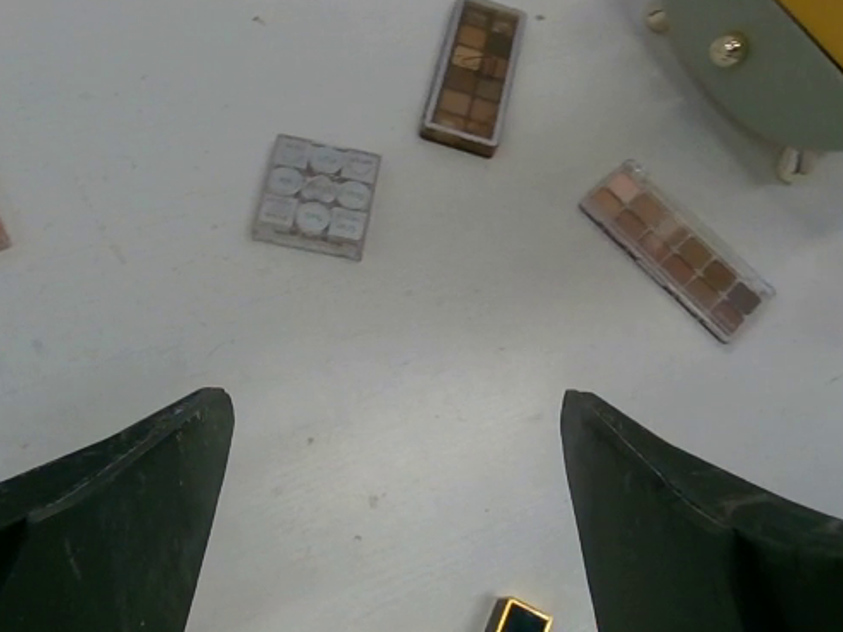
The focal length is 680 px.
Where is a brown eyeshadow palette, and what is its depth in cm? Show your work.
Location: (667, 242)
Edges: (603, 180), (750, 319)
Size in pixels = √((750 − 603)² + (319 − 180)²) = 202 px
Real size ≈ 12.9 cm
Depth = focal length × real size ÷ size in pixels = 680 × 12.9 ÷ 202 = 43.4 cm
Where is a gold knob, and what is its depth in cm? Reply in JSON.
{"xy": [729, 50], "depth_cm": 43.1}
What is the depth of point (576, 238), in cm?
42.8
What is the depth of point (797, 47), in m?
0.40
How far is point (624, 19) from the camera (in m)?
0.52
